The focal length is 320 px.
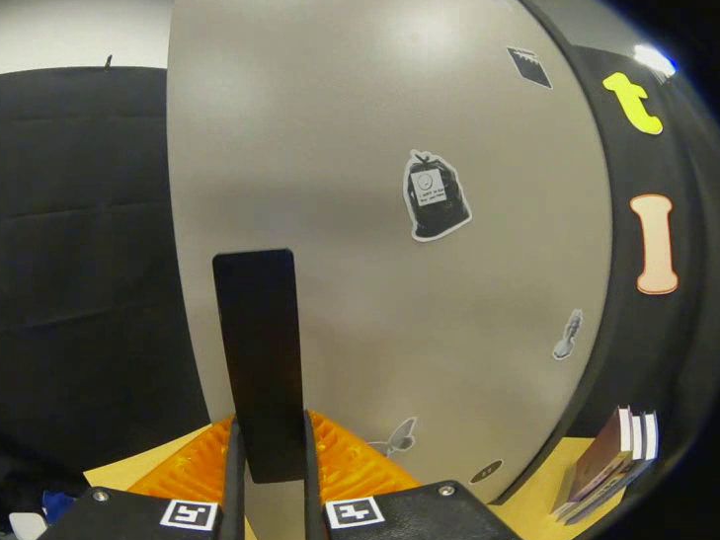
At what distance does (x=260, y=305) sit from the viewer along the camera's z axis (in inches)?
4.44

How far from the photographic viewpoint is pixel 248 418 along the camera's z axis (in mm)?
114

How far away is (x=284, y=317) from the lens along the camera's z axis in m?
0.116

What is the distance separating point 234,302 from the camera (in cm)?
11.0

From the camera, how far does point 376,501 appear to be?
2.56 inches

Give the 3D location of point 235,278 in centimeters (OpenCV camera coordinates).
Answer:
(-4.4, 0.4, 10.9)

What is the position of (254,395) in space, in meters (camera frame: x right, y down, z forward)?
(-0.040, 0.057, 0.114)

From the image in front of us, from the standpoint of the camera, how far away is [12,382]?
0.421m

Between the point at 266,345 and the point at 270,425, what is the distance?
1.68 inches

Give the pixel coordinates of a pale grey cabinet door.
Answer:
[388,209]

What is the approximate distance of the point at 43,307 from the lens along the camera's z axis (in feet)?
1.759

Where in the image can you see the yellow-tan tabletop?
(526,515)

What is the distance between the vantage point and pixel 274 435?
11.8cm
